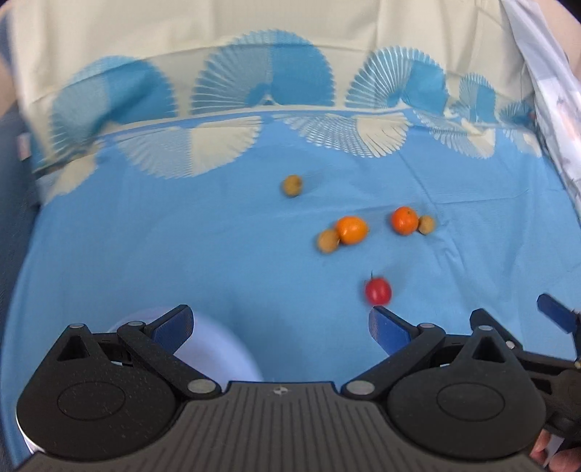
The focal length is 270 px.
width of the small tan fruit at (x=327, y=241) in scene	2.8 centimetres
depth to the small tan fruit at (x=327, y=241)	31.6 centimetres
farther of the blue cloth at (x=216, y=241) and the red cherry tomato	the blue cloth
